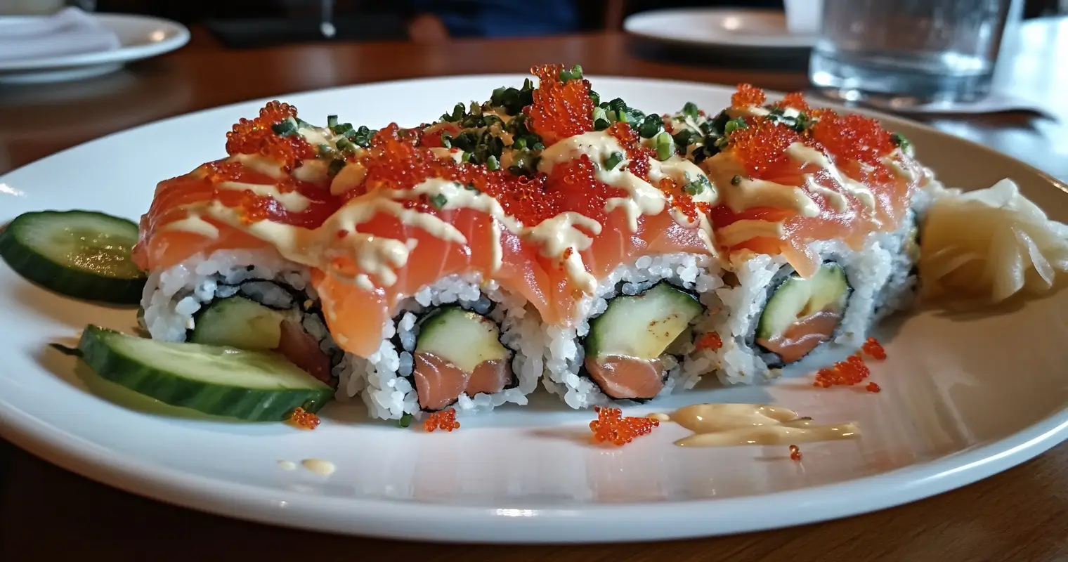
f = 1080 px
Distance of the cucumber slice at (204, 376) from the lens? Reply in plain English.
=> The estimated depth of the cucumber slice at (204, 376) from the camera is 6.9 in.
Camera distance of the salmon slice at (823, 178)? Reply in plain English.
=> In camera coordinates, the salmon slice at (823, 178) has a depth of 8.0 in.
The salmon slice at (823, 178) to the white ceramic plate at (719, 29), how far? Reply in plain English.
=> Measured in 3D, the distance from the salmon slice at (823, 178) to the white ceramic plate at (719, 29) is 10.6 in.
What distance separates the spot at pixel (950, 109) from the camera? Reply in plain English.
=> Relative to the camera, the spot at pixel (950, 109) sits at a depth of 13.9 in.
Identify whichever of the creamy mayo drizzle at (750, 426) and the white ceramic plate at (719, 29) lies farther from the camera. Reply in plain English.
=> Depth comparison of the creamy mayo drizzle at (750, 426) and the white ceramic plate at (719, 29): the farther is the white ceramic plate.
